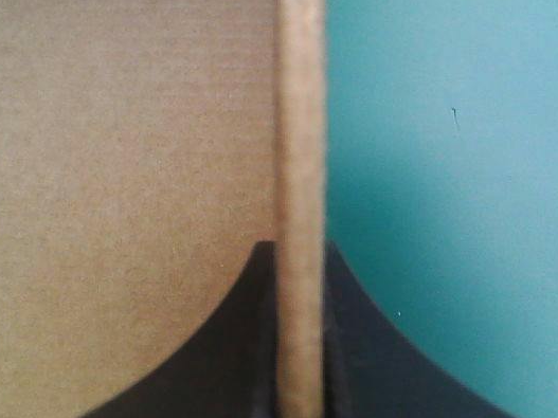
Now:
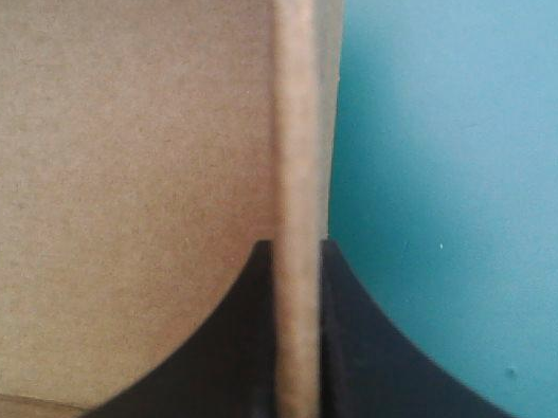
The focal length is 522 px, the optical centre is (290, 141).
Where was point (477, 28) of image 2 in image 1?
[438, 141]
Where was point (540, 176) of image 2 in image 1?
[480, 259]
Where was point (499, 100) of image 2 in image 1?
[451, 197]
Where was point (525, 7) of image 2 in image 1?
[475, 130]
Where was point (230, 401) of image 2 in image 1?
on the gripper
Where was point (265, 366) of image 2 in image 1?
on the gripper
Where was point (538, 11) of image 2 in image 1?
[484, 133]
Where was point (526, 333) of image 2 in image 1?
hidden
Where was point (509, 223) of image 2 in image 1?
[454, 295]
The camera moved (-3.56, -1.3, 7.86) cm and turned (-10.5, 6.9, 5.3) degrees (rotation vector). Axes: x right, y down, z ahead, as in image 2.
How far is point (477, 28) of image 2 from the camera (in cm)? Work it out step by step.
Match in image 1: (438, 141)
Lens distortion: small
Corrected for the turn = (438, 141) rotated by (10.5, -6.9, -5.3) degrees = (369, 35)
Shift in x = 369 - 477 = -108 px
Pixels from centre = 369 - 290 = 79 px
Depth = (focal length × move right - pixels from centre × move ahead) / shift = (522 × (-3.56) - 79 × 7.86) / (-108) = (-1858.32 - 620.94) / (-108) = -2479.26 / (-108) = 23.0 cm
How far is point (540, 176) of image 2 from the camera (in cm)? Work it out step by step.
Match in image 1: (480, 259)
Lens distortion: small
Corrected for the turn = (480, 259) rotated by (10.5, -6.9, -5.3) degrees = (413, 145)
Shift in x = 413 - 540 = -127 px
Pixels from centre = 413 - 290 = 123 px
Depth = (focal length × move right - pixels from centre × move ahead) / shift = (522 × (-3.56) - 123 × 7.86) / (-127) = (-1858.32 - 966.78) / (-127) = -2825.1 / (-127) = 22.2 cm
